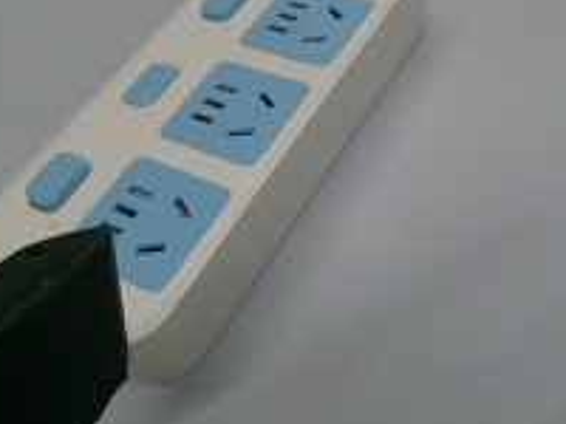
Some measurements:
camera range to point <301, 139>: 17.5 centimeters
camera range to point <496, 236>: 17.2 centimeters
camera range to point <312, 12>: 20.2 centimeters
